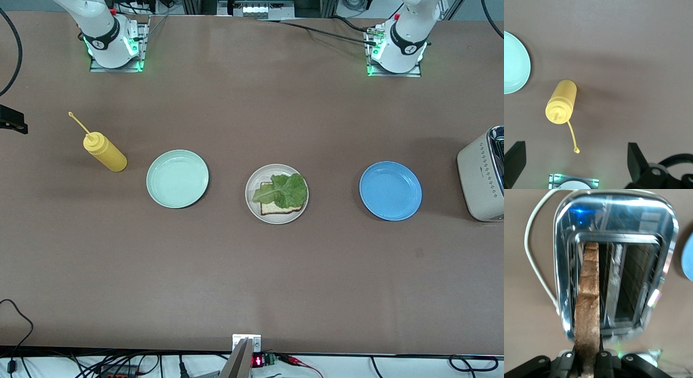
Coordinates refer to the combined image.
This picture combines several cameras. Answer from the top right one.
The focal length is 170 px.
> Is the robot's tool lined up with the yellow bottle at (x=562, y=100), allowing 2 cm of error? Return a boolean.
false
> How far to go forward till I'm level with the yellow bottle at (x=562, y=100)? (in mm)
242 mm
